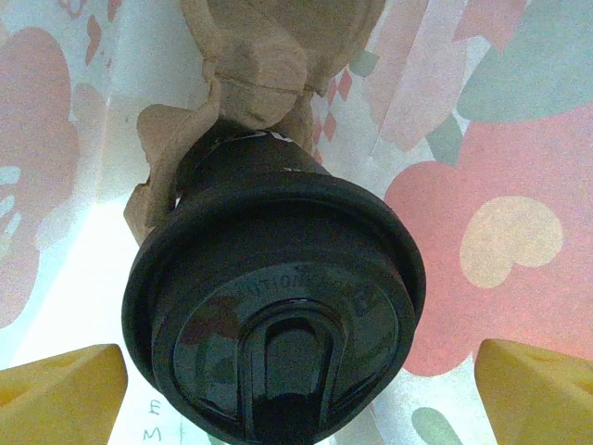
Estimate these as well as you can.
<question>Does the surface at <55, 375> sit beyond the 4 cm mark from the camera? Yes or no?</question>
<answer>yes</answer>
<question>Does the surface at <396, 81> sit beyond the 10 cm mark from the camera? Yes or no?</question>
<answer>yes</answer>
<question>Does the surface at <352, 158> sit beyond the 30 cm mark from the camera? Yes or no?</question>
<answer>no</answer>
